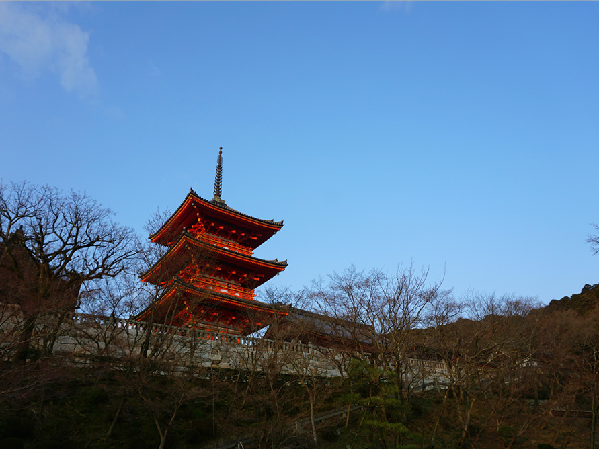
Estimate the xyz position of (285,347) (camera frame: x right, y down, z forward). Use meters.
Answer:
(-0.58, 5.00, 18.01)

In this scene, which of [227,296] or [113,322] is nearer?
[113,322]

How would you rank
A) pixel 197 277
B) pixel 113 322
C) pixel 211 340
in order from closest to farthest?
pixel 113 322
pixel 211 340
pixel 197 277

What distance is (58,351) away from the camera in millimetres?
15532

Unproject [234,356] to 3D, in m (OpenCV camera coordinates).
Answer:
(-2.68, 5.48, 18.39)

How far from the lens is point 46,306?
39.8ft

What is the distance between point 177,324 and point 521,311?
2042 cm

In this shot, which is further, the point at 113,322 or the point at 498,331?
the point at 498,331

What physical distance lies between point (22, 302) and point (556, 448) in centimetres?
1947

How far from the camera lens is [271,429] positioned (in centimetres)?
1216

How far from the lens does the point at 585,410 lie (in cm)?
2074

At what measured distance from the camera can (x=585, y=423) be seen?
20.2m

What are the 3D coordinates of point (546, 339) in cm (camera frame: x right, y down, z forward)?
(1244, 583, 2270)

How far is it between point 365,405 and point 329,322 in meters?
4.97

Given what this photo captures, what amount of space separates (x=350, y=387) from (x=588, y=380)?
1020cm

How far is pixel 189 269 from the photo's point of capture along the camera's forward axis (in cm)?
2022

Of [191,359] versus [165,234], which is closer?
[191,359]

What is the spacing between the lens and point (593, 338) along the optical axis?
20558 millimetres

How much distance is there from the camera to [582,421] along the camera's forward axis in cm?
2039

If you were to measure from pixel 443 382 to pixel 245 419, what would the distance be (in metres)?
13.1

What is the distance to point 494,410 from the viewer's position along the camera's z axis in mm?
15175

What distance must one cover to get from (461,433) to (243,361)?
8296 millimetres

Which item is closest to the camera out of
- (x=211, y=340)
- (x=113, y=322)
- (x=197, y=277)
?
(x=113, y=322)
